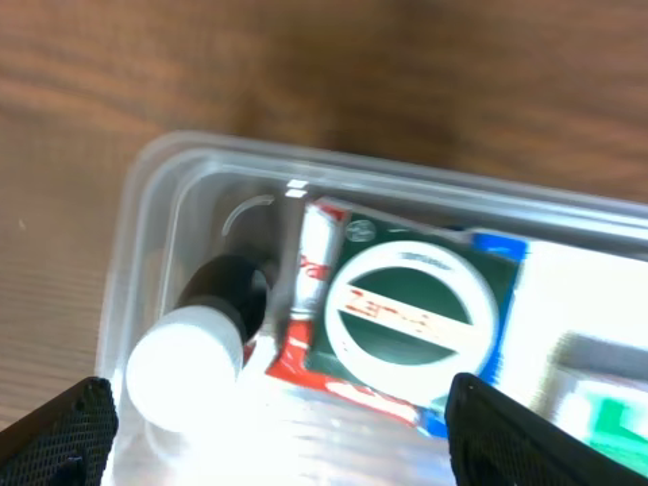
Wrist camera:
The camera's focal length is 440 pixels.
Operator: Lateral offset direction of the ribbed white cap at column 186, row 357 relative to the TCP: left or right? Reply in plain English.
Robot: Relative to the gripper, the ribbed white cap at column 186, row 357 is on the left.
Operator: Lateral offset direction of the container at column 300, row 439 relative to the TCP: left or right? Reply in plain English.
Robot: Relative to the gripper, the container at column 300, row 439 is on the right.
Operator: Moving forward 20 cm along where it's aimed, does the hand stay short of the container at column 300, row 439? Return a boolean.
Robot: False
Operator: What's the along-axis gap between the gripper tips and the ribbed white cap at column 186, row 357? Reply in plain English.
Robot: The fingertips would draw level with the ribbed white cap at column 186, row 357 after a forward move of 23 mm.
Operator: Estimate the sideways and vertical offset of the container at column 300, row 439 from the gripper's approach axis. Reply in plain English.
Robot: To center the container at column 300, row 439 on the tool axis, the gripper moves 19 mm to the right and 128 mm down.
